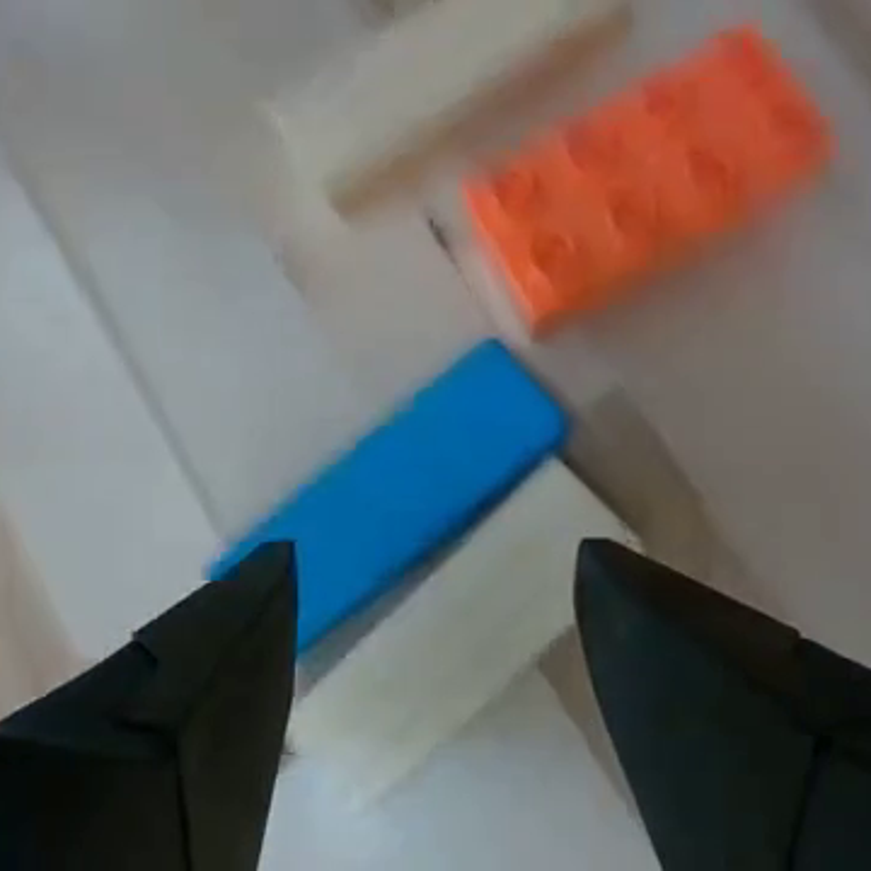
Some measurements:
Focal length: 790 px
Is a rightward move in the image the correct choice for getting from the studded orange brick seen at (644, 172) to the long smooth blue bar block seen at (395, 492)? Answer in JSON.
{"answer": "no"}

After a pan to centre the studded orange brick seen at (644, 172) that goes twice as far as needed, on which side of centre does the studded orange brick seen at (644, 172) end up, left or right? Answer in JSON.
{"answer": "left"}

